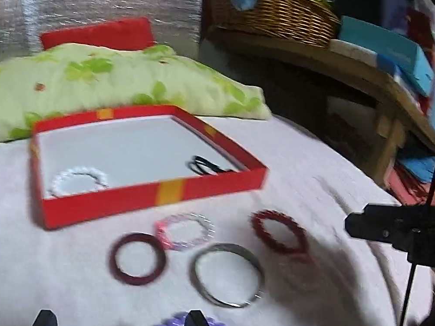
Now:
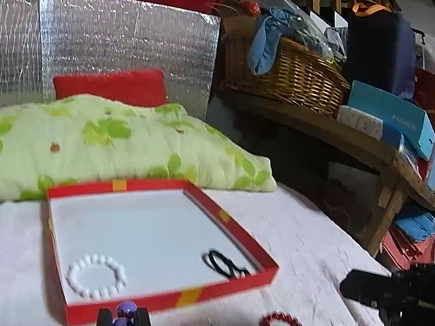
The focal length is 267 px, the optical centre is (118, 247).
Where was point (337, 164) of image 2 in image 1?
[335, 98]
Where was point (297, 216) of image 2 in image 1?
[293, 140]
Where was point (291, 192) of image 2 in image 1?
[288, 122]
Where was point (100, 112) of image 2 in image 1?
[84, 55]
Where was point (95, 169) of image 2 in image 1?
[80, 101]
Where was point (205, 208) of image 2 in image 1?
[192, 126]
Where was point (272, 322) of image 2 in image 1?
[265, 220]
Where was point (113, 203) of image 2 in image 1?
[98, 129]
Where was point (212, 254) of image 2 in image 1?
[197, 161]
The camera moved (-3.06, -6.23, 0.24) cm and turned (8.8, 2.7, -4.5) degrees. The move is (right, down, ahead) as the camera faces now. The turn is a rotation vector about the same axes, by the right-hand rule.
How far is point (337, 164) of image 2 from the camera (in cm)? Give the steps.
Same point in image 1: (335, 98)
Lens distortion: too large to triangulate
Estimated depth ~ 69.8 cm
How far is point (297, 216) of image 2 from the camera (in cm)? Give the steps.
Same point in image 1: (293, 140)
Lens distortion: too large to triangulate
Estimated depth ~ 51.3 cm
